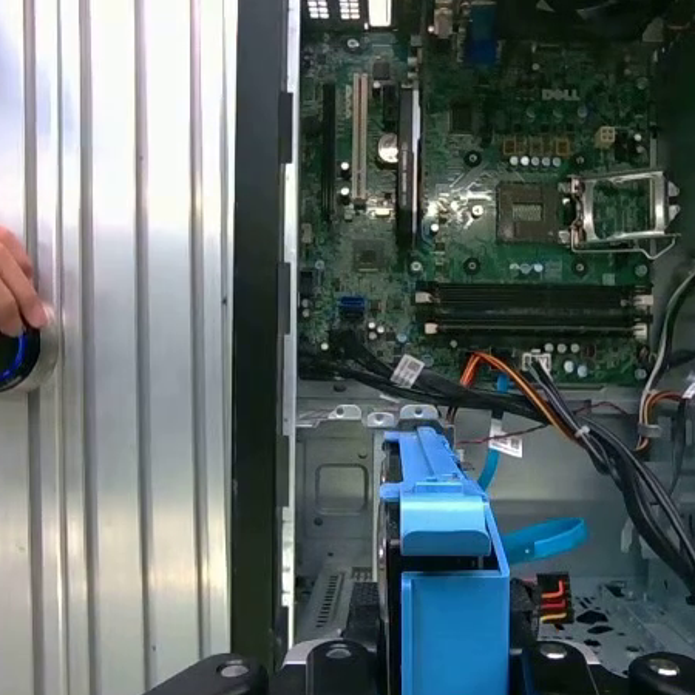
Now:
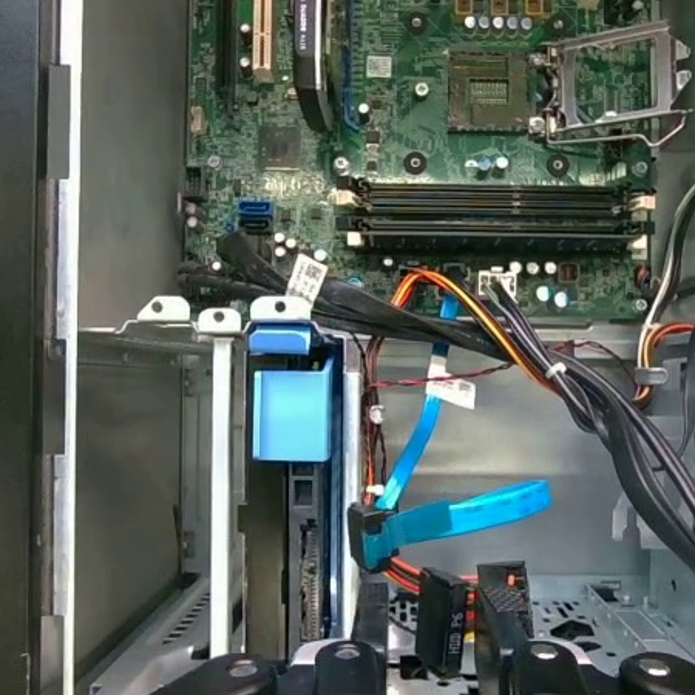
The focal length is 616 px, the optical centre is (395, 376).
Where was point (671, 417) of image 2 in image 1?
[663, 463]
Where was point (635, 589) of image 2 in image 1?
[637, 587]
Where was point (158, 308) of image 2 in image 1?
[340, 412]
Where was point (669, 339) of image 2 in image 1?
[663, 403]
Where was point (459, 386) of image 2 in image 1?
[511, 441]
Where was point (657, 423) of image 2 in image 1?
[654, 469]
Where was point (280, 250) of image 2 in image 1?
[372, 335]
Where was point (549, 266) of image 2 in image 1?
[573, 346]
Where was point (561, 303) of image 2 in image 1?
[582, 373]
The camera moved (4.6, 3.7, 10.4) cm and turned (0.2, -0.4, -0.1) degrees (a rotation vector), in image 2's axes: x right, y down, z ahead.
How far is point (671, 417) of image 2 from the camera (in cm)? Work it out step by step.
Same point in image 1: (663, 463)
Lens distortion: small
Corrected for the turn = (663, 463) rotated by (-0.2, 0.4, 0.1) degrees = (668, 466)
Shift in y = 466 - 417 = 49 px
Pixels from centre = 466 - 376 = 90 px
Depth = (focal length * move down - pixels from centre * move ahead) / shift = (616 * 3.7 - 90 * 10.4) / 49 = (2279.2 - 936) / 49 = 1343.2 / 49 = 27.4 cm
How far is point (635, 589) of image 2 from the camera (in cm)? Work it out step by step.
Same point in image 1: (637, 587)
Lens distortion: small
Corrected for the turn = (637, 587) rotated by (-0.2, 0.4, 0.1) degrees = (642, 590)
Shift in x = 642 - 635 = 7 px, too small to triangulate
Depth ~ 33.1 cm
